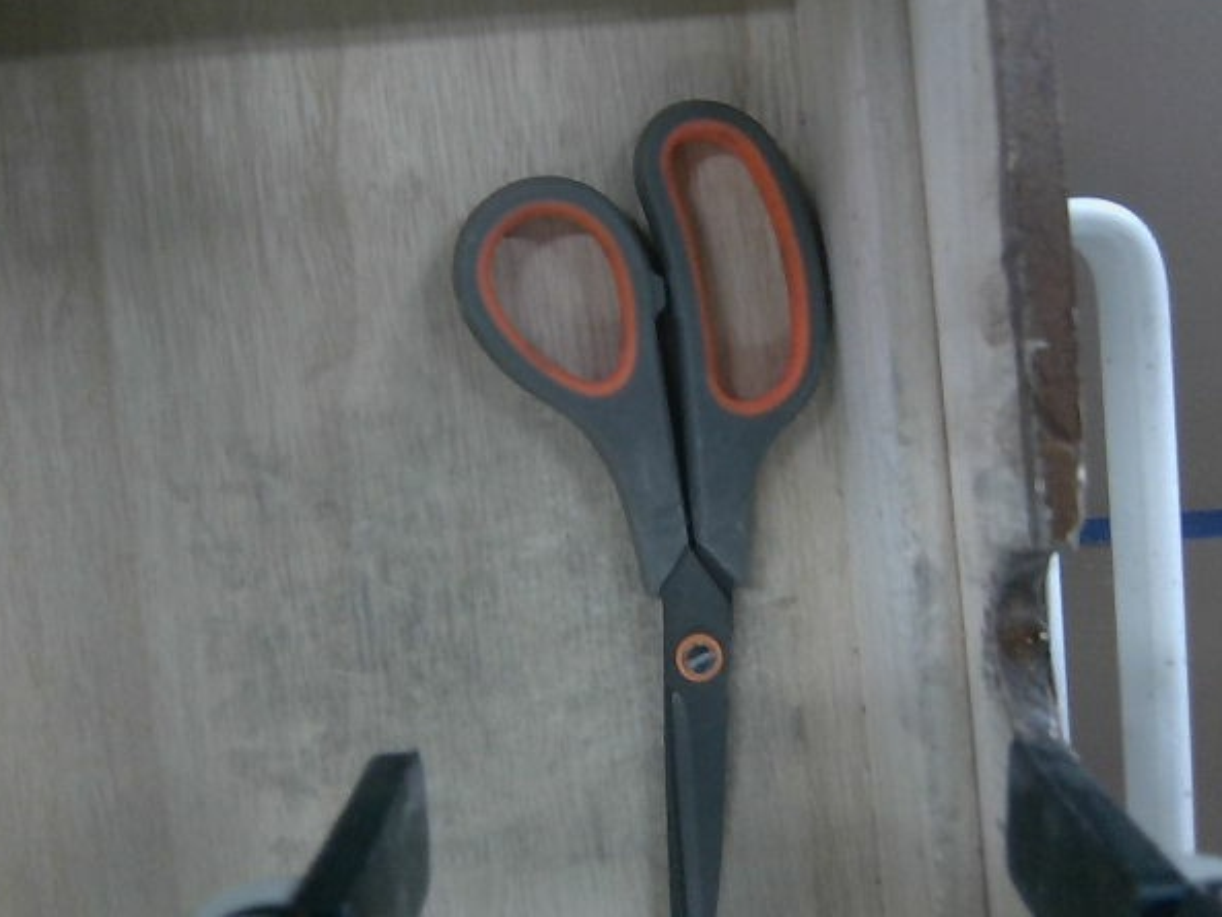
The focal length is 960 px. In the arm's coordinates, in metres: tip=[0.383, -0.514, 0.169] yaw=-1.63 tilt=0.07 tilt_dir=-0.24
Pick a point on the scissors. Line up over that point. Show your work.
Scissors: at (683, 442)
Going straight down, the gripper lands at: (692, 678)
Gap right in the image ≈ -0.002 m
Gap up in the image ≈ 0.052 m
Image right, in the arm's axes = (cos(yaw), sin(yaw)) = (cos(-1.63), sin(-1.63)) = (-0.059, -0.998)
Image up, in the arm's axes = (-sin(yaw), cos(yaw)) = (0.998, -0.059)
Move = gap right × image right + gap up × image up = -0.002 × (-0.059, -0.998) + 0.052 × (0.998, -0.059) = (0.052, -0.001) m
Goal = tip + move = (0.383, -0.514) + (0.052, -0.001) = (0.435, -0.515) m
Distance to move = √(0.052² + (-0.001)²) = 0.052 m
Lined up before the move (within 0.02 m)? 0.052 ≥ 0.02, so no
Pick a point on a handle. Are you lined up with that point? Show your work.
Handle: at (728, 431)
Going straight down, the gripper lands at: (692, 678)
Gap right in the image ≈ 0.008 m
Gap up in the image ≈ 0.055 m
Image right, in the arm's axes = (cos(yaw), sin(yaw)) = (cos(-1.63), sin(-1.63)) = (-0.059, -0.998)
Image up, in the arm's axes = (-sin(yaw), cos(yaw)) = (0.998, -0.059)
Move = gap right × image right + gap up × image up = 0.008 × (-0.059, -0.998) + 0.055 × (0.998, -0.059) = (0.054, -0.011) m
Goal = tip + move = (0.383, -0.514) + (0.054, -0.011) = (0.437, -0.525) m
Distance to move = √(0.054² + (-0.011)²) = 0.055 m
Lined up (within 0.02 m)? 0.055 ≥ 0.02, so no
